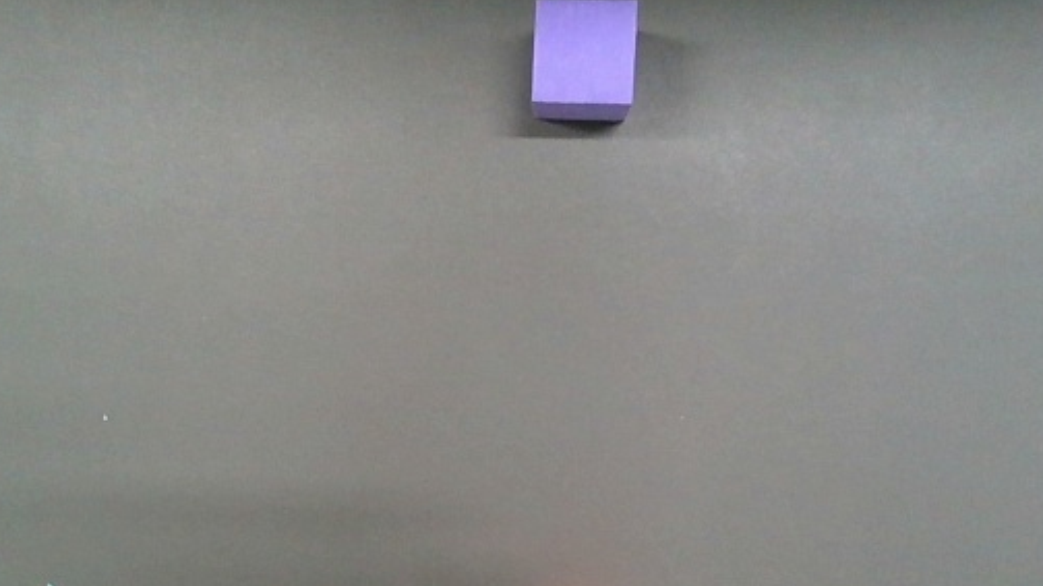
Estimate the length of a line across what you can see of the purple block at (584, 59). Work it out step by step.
Real size ≈ 5.9 cm
Opposite edges: (535, 58), (634, 61)
Size in the image = √((634 − 535)² + (61 − 58)²) = 99 px
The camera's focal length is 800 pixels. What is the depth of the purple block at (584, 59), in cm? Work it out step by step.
Distance from the camera = focal length × real size ÷ size in the image = 800 × 5.9 ÷ 99 = 47.7 cm
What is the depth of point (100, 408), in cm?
60.2
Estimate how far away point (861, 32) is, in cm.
51.9
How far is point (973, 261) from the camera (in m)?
0.538
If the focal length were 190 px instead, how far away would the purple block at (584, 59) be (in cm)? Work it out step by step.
Distance from the camera = focal length × real size ÷ size in the image = 190 × 5.9 ÷ 99 = 11.3 cm
